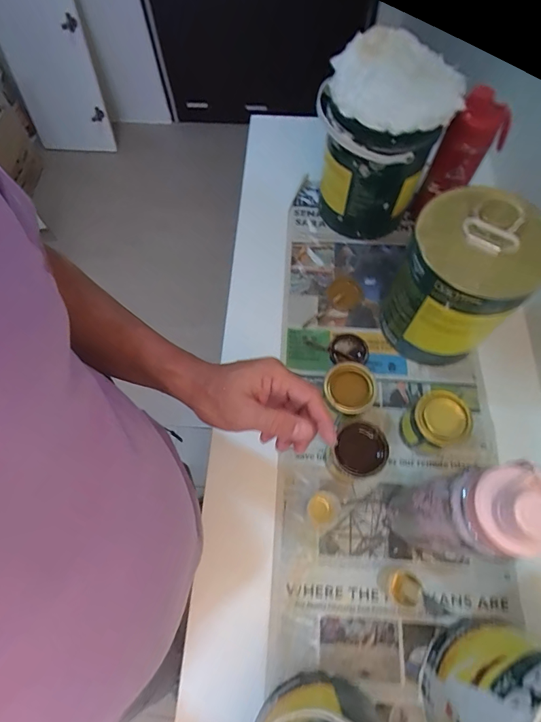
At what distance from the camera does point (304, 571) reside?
0.499 metres

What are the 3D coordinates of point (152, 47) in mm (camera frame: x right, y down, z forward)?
(-433, -1151, 1418)

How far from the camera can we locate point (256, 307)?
120.4cm

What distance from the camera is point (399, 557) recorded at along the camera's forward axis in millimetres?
506

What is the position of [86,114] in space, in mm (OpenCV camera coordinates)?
(-720, -964, 1512)

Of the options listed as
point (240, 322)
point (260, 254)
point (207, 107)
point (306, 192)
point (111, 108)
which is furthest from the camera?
point (111, 108)

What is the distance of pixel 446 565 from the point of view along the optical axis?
49.6 centimetres

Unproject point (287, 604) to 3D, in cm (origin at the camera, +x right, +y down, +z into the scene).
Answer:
(2.2, 30.6, 48.6)

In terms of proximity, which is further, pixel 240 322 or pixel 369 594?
pixel 240 322

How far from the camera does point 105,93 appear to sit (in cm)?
161.1

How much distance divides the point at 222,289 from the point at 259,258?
0.740 m

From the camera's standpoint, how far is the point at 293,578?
49.6cm

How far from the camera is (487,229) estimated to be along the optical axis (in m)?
0.433

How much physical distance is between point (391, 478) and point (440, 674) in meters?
0.215

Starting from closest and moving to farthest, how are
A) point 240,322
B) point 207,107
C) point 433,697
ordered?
point 433,697, point 240,322, point 207,107

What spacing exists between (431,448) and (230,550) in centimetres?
30.1

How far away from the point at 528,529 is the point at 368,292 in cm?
45.4

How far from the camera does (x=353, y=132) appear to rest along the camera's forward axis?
49.3 centimetres

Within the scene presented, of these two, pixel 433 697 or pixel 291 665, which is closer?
pixel 433 697

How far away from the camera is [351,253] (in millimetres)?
668

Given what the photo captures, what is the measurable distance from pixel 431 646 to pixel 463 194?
0.540m

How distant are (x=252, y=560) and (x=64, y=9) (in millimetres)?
1718

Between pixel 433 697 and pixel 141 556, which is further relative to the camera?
pixel 433 697
